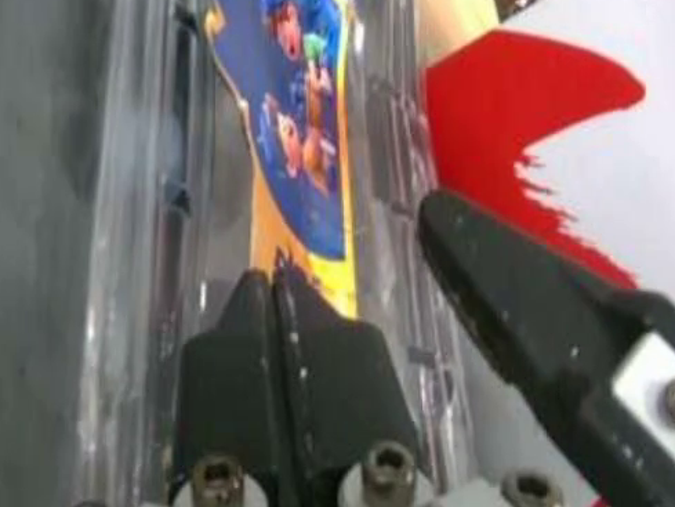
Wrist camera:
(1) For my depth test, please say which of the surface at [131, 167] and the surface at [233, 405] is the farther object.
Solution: the surface at [131, 167]
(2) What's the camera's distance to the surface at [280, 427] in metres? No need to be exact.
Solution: 0.11 m
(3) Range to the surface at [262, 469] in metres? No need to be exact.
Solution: 0.10 m
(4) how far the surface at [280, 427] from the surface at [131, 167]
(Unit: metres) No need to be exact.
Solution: 0.08 m
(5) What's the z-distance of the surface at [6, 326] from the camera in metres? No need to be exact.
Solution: 0.11 m
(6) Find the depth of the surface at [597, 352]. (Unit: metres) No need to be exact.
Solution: 0.11 m
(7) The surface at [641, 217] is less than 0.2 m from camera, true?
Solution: no
